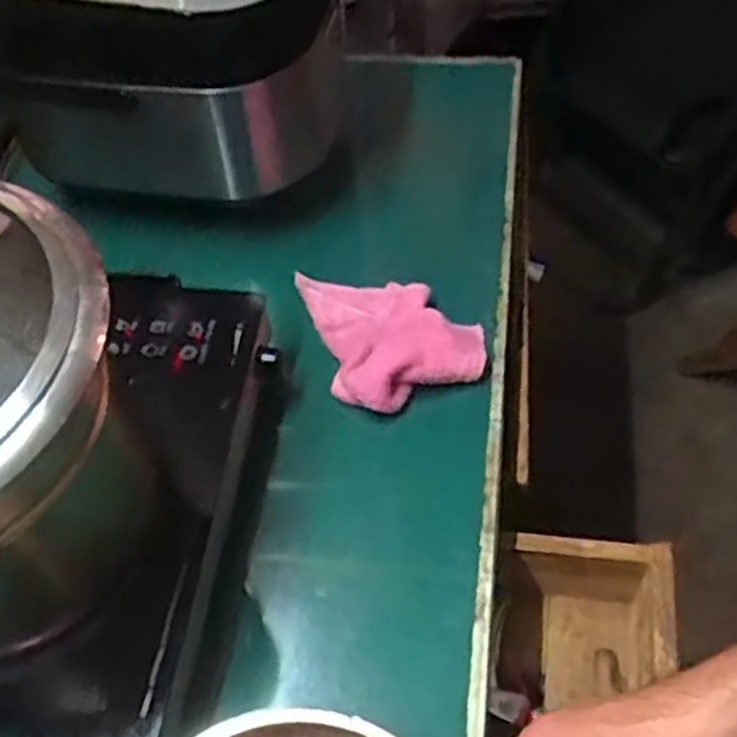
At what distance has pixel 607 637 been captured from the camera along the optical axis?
76.9 cm

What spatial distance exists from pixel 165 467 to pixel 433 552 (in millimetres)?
229

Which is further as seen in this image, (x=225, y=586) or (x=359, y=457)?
(x=359, y=457)

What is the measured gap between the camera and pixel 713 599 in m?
1.652

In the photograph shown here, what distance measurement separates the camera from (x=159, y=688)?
1.776ft

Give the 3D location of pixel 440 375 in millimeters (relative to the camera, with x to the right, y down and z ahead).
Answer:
(64, 8, 750)

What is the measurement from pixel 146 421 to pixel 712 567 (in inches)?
52.76

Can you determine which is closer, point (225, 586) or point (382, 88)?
point (225, 586)

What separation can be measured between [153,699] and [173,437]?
0.213 meters

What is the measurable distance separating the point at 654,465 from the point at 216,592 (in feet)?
5.001

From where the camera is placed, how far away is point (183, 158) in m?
0.843

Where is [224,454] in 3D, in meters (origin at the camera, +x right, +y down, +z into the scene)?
(-0.119, 0.072, 0.683)

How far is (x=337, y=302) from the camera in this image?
0.814 meters

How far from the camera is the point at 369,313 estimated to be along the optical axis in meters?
0.795

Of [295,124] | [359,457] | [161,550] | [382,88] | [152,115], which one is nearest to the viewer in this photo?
[161,550]

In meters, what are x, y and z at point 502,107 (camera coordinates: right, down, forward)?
(0.166, -0.323, 1.067)

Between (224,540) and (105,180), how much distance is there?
17.29 inches

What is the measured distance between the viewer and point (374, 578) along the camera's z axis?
65.7 centimetres

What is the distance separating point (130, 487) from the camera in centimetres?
63.3

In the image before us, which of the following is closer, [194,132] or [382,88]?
[194,132]

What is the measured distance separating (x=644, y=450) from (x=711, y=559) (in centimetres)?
38.9

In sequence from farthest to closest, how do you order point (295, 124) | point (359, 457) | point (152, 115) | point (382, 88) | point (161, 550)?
point (382, 88), point (295, 124), point (152, 115), point (359, 457), point (161, 550)

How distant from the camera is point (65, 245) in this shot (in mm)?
472
